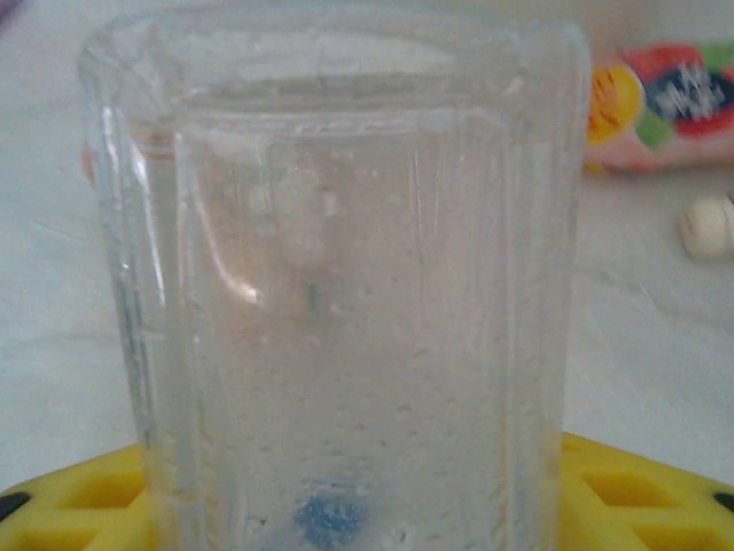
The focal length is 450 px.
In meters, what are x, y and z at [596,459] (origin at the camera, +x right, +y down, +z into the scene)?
(0.038, 0.030, 0.072)

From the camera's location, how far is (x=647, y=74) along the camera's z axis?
0.236m

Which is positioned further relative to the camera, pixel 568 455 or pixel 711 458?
pixel 711 458

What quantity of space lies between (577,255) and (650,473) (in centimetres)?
23.3

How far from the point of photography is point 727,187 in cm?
27.0

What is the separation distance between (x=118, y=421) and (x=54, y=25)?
17.62 inches

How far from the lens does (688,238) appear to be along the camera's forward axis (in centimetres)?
25.3

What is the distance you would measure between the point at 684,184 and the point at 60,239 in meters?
0.475

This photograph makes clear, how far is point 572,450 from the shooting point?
0.250 feet

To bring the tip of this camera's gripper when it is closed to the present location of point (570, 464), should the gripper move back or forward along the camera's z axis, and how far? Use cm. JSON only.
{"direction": "back", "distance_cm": 2.2}

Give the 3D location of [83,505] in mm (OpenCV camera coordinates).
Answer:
(-42, 34, 67)

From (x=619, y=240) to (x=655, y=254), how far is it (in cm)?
2.1

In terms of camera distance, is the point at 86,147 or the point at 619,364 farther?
the point at 86,147

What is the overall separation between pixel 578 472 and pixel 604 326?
0.222 m

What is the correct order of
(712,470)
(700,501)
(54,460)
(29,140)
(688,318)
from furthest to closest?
(29,140) → (54,460) → (688,318) → (712,470) → (700,501)

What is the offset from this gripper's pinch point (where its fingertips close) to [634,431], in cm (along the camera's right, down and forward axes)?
(14.7, 4.8, 15.0)

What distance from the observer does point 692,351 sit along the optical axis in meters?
0.248

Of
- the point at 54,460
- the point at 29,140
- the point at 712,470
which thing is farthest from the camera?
the point at 29,140

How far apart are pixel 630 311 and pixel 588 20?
6.59 inches

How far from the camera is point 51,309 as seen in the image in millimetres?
364

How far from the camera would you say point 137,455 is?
75 mm

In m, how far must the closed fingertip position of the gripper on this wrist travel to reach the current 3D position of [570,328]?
0.212

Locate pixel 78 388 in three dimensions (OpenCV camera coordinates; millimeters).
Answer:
(-212, 83, 334)

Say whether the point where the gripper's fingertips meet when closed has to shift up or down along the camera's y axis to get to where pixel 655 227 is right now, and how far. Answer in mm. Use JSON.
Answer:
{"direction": "up", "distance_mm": 65}

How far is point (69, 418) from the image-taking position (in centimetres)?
32.7

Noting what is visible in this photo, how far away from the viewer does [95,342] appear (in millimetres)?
343

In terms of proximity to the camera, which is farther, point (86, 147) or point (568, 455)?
point (86, 147)
